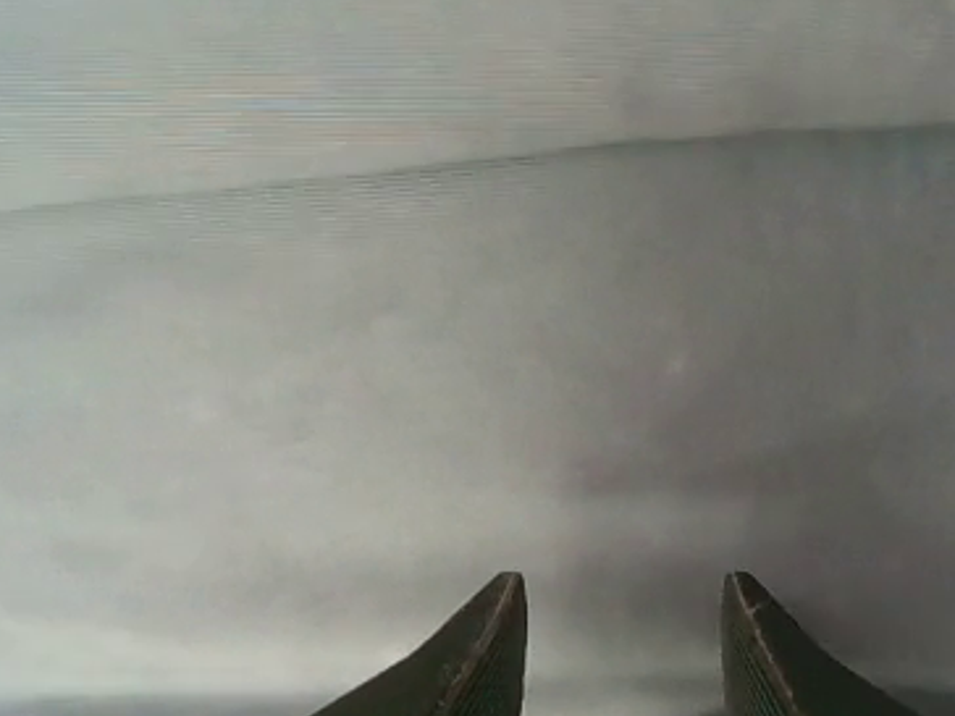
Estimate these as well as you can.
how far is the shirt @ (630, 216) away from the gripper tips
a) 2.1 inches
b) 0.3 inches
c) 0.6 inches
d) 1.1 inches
a
